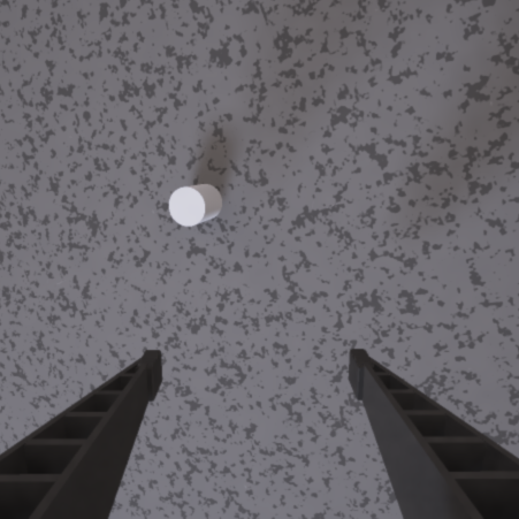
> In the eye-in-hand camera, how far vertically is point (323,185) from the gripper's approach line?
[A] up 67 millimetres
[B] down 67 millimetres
[A]
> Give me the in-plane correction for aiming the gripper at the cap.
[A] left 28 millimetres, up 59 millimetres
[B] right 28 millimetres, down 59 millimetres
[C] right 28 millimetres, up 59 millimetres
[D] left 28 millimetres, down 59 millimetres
[A]
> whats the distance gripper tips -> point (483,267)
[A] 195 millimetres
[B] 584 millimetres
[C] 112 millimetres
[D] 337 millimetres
[C]
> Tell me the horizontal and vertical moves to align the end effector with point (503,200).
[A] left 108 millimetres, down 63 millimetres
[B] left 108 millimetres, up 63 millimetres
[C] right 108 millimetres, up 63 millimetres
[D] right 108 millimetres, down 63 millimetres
[C]
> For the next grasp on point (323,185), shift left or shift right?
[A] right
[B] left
[A]
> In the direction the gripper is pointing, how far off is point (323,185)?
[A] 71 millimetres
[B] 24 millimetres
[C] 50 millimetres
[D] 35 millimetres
[C]
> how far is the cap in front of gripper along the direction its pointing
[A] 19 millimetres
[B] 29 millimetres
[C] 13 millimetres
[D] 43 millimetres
[D]
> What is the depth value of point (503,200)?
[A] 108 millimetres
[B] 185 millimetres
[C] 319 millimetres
[B]
